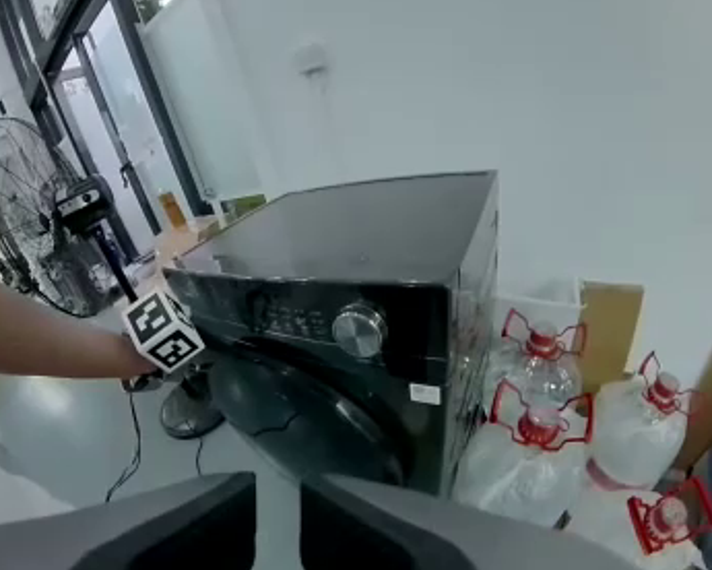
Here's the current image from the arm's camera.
Estimate the distance between the camera and the spot at x=46, y=473. No need to be exact. The camera is 922mm from the spot at x=46, y=473.
Which has the larger depth value, the spot at x=254, y=308 or the spot at x=442, y=339? The spot at x=254, y=308 is deeper.
Give an estimate of the distance between the spot at x=254, y=308 and the spot at x=46, y=473. No need to be exact. ~1765mm
Distance from camera to the spot at x=153, y=399: does it exceed 3000mm? No.
depth check: the spot at x=483, y=527 beyond the spot at x=1, y=191? No.
From the spot at x=151, y=114, how far is the spot at x=1, y=191? No need to be exact. Somewhere around 4198mm.
Can you tell how far the spot at x=151, y=114 is from the camera? No need to be exact. 1716mm, roughly.
What's the as-the-crow-flies distance from the spot at x=442, y=339 to the spot at x=483, y=527? No need to be exact. Straight line: 271mm.
